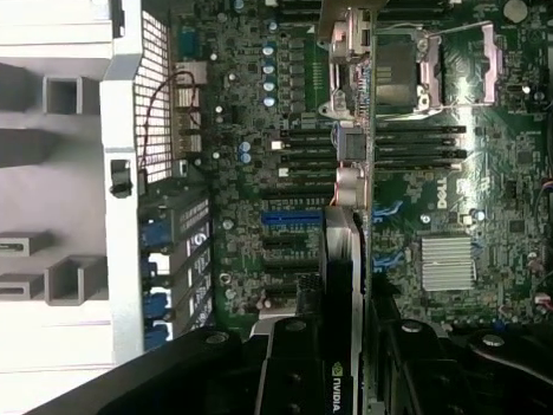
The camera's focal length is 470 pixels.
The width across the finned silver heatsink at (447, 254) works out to 1.7 inches.
